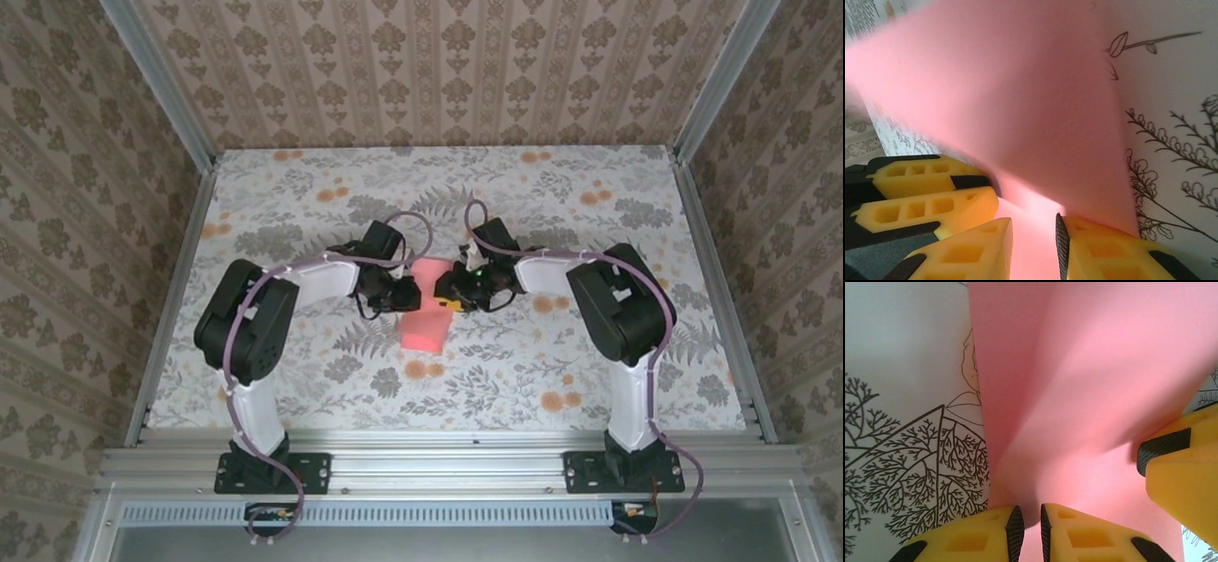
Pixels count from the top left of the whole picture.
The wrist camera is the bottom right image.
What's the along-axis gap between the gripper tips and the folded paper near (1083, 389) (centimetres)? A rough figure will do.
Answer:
Roughly 2 centimetres.
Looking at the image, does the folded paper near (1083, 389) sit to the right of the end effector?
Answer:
Yes.
